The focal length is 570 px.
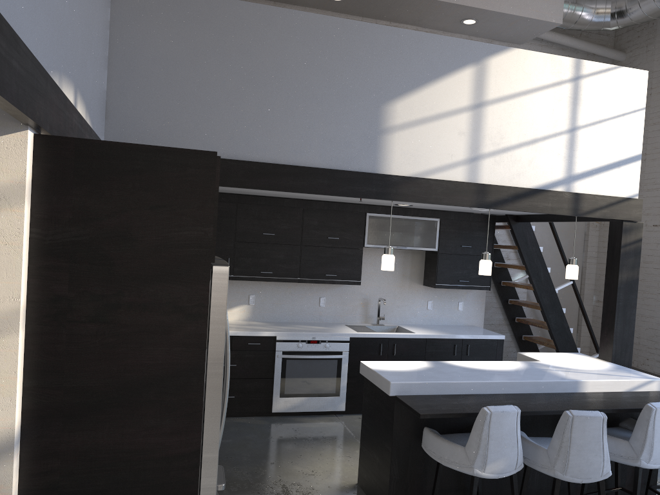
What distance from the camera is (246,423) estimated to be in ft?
18.6

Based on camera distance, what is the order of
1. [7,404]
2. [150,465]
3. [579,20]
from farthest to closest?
[579,20] → [150,465] → [7,404]

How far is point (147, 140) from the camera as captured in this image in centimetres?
385

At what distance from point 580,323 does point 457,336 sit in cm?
278

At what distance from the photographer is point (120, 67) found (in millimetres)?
3785

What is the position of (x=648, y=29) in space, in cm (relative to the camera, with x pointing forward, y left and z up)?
(747, -416, 297)

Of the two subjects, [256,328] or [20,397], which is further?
[256,328]

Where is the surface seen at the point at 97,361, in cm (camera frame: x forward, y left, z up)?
(203, 83, -37)

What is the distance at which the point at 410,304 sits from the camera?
22.9 feet

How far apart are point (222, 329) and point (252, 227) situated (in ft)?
13.0

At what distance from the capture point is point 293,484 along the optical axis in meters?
4.35

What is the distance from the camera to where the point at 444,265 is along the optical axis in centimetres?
670

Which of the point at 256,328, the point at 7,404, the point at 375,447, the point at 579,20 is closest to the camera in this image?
the point at 7,404

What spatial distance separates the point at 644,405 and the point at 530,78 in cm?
261

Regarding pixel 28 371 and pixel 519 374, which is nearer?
pixel 28 371

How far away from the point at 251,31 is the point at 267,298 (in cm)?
323

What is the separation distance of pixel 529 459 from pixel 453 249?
339 centimetres

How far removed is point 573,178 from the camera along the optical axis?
478cm

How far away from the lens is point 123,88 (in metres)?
3.80

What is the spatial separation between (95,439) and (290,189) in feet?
7.95

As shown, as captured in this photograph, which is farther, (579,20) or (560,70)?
(579,20)

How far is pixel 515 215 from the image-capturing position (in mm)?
6660

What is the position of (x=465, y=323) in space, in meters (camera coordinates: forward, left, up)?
(7.18, -1.70, -0.85)
